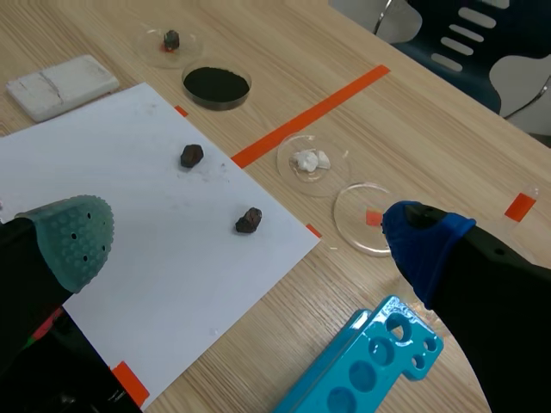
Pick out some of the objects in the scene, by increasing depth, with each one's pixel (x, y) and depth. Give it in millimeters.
1. blue test tube rack: [356, 371], 222 mm
2. white paper sheet: [198, 243], 324 mm
3. dark brown rock: [250, 221], 326 mm
4. dark brown rock: [191, 155], 359 mm
5. clear petri dish: [359, 208], 381 mm
6. clear petri dish: [319, 183], 390 mm
7. clear petri dish: [207, 92], 434 mm
8. dark brown rock: [171, 42], 457 mm
9. clear petri dish: [150, 48], 463 mm
10. dark chair: [460, 41], 1078 mm

